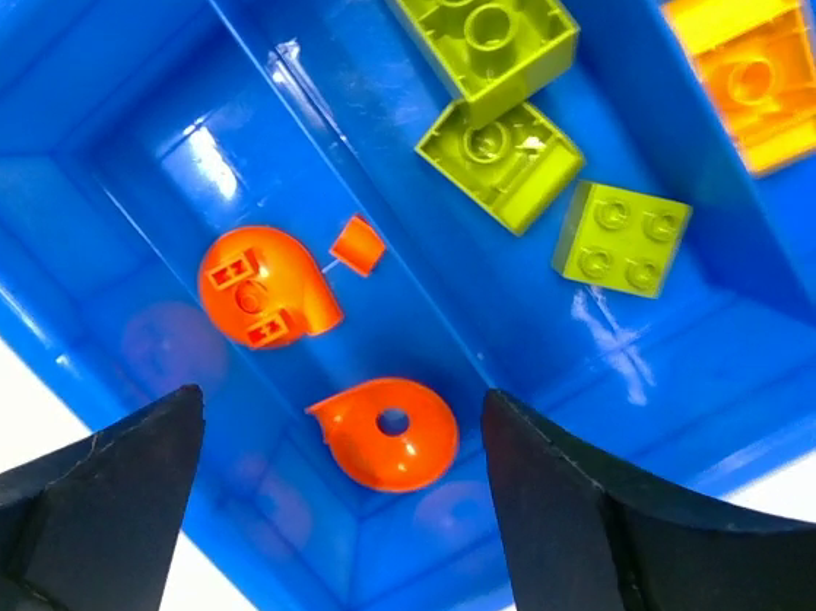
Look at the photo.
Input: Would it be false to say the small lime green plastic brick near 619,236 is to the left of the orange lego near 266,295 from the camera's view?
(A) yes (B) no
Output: (A) yes
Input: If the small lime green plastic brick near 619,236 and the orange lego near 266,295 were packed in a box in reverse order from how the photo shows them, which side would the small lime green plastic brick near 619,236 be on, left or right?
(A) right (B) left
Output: (B) left
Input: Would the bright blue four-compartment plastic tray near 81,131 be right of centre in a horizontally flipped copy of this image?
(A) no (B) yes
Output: (B) yes
